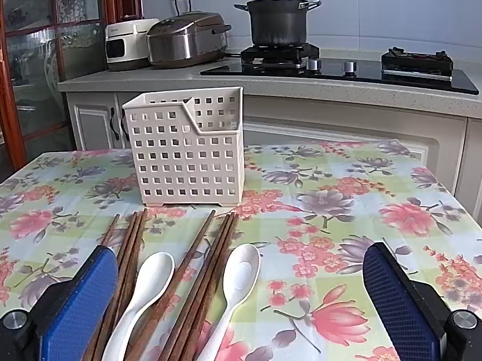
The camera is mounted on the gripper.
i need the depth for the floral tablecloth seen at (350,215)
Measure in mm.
423 mm
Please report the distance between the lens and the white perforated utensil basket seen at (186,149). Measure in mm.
432 mm
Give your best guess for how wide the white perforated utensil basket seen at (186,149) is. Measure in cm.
14.8 cm
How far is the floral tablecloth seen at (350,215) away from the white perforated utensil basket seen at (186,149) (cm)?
22.7 cm
